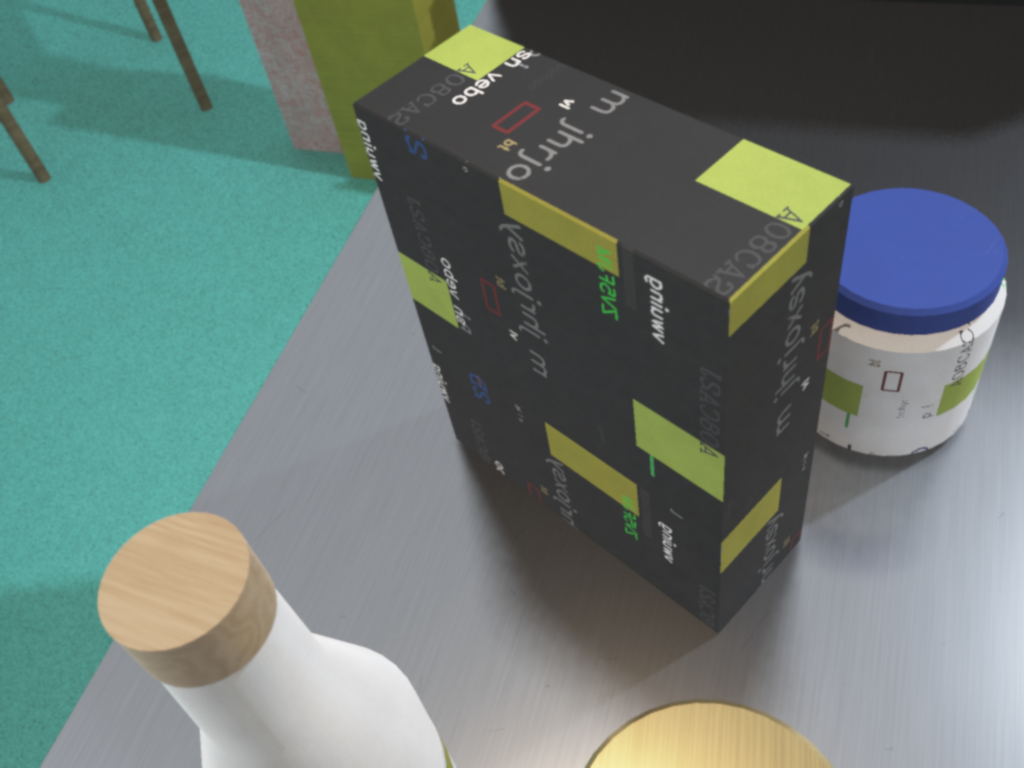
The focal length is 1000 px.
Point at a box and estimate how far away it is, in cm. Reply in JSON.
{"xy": [616, 305], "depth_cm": 30.6}
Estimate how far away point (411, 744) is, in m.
0.26
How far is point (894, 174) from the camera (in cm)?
57.6
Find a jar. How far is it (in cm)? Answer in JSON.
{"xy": [910, 321], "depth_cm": 38.8}
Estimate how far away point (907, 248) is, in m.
0.41
